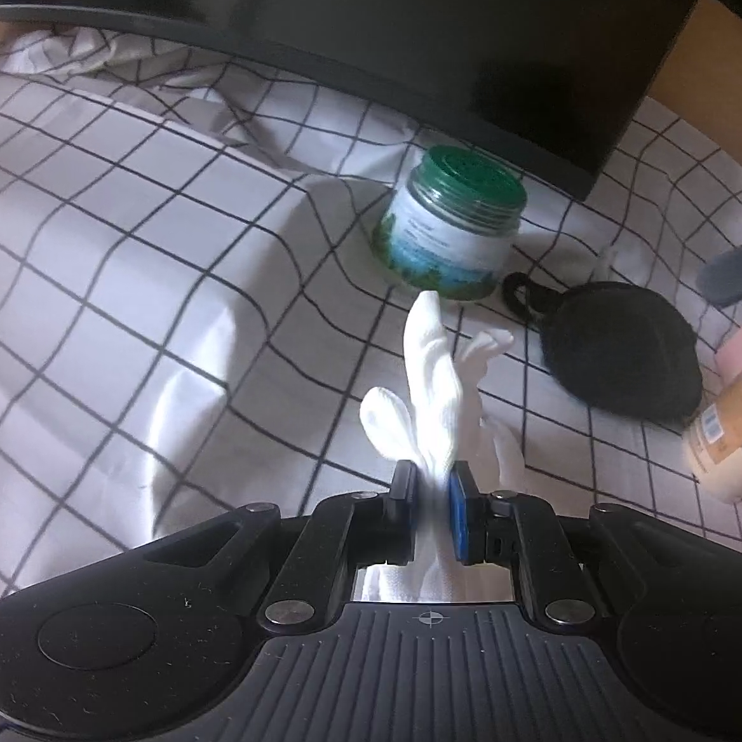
The green-lidded jar has a width of 0.074 m.
As the crow flies, the green-lidded jar at x=446, y=230 to the dark monitor at x=528, y=49 is 0.126 m.
